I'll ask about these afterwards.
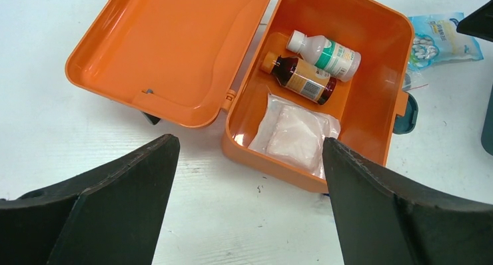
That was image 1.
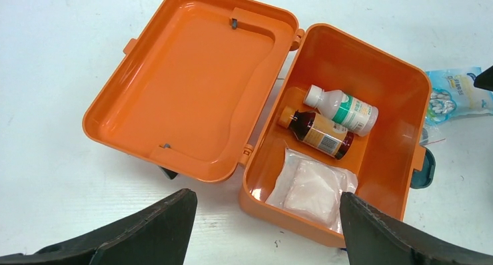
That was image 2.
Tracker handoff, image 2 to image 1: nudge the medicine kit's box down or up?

up

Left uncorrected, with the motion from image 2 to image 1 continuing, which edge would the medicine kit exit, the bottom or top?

top

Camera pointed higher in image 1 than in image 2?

no

